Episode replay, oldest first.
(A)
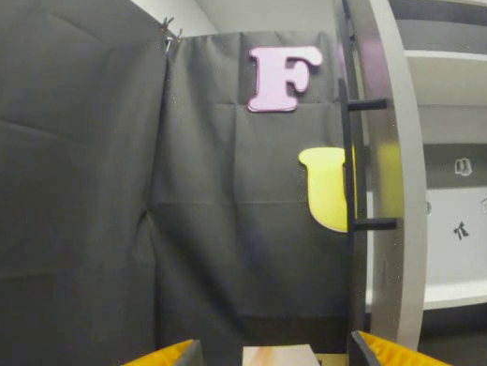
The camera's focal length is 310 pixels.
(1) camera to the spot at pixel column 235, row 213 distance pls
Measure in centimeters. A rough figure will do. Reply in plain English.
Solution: 101 cm from the camera.
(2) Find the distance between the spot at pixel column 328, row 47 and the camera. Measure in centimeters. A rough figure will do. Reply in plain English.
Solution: The spot at pixel column 328, row 47 sits about 112 cm away.
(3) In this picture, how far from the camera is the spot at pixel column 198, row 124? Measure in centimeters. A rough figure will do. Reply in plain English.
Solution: 111 cm from the camera.
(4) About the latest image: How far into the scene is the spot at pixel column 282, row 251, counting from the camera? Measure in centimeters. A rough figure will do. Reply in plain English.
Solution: 94 cm.
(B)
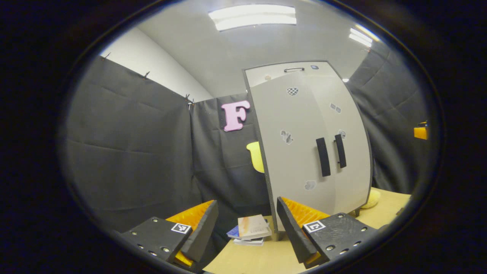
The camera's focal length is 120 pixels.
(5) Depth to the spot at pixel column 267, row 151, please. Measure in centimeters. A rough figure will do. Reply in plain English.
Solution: Somewhere near 45 cm.
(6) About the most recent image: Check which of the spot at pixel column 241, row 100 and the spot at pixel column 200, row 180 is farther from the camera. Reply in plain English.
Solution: The spot at pixel column 241, row 100, by depth.
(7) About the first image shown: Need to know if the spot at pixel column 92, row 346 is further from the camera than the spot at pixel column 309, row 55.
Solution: No.
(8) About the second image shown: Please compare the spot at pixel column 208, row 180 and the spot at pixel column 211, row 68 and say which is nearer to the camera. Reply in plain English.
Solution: That would be the spot at pixel column 208, row 180.
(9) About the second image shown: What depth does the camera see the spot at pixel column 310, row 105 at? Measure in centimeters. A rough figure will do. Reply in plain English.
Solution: Close to 41 cm.
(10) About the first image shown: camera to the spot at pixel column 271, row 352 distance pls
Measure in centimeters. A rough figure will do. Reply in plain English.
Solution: I'd say 69 cm.
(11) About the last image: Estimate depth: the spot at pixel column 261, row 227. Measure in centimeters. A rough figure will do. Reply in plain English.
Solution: Roughly 58 cm.
